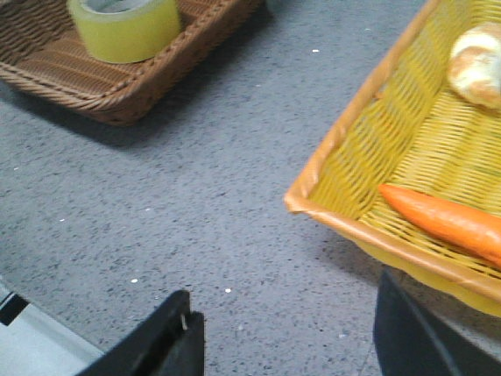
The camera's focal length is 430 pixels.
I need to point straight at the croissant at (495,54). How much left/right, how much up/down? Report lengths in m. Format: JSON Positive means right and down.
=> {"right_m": 0.187, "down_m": -0.056}
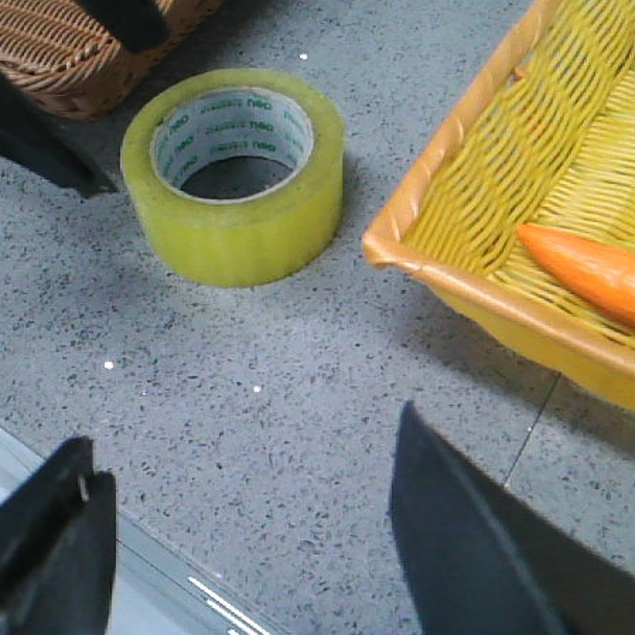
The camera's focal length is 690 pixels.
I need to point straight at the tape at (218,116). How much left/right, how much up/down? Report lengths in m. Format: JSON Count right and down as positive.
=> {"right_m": -0.014, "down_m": -0.027}
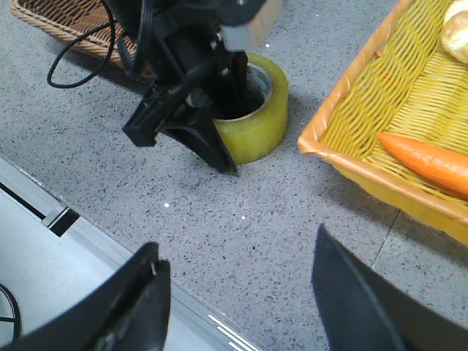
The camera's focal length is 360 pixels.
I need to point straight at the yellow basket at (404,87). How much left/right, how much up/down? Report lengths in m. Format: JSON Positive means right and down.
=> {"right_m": 0.164, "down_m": -0.019}
